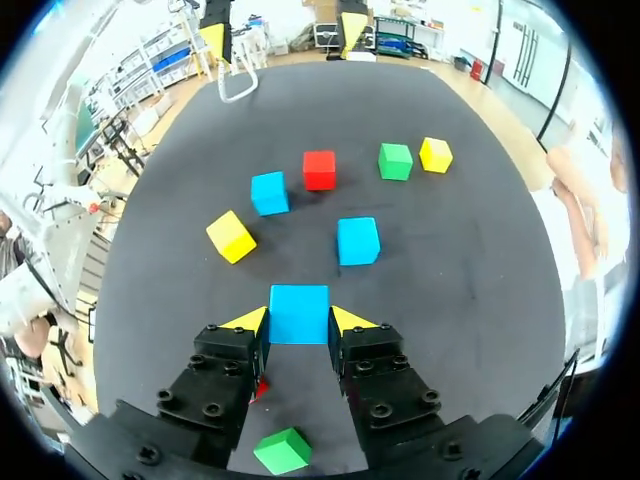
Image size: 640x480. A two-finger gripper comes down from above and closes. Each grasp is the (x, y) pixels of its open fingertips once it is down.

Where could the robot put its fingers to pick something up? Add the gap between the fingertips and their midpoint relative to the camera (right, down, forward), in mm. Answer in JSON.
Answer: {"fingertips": [[371, 165], [414, 167]], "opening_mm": 52, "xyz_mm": [99, -75, 218]}

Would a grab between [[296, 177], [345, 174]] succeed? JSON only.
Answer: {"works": true}

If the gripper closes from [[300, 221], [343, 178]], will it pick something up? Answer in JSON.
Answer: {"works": false, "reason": "slips"}

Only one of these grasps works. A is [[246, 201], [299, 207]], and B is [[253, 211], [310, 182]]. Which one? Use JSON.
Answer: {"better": "A", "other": "blocked"}

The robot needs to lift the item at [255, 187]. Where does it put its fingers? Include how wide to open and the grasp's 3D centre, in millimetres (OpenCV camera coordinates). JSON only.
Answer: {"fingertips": [[248, 203], [299, 195]], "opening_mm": 53, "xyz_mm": [-33, -34, 212]}

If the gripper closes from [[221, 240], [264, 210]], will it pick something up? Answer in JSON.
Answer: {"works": false, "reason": "finger_hits_object"}

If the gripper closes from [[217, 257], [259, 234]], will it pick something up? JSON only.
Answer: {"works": true}

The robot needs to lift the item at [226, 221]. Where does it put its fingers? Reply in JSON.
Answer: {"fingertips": [[214, 257], [256, 225]]}

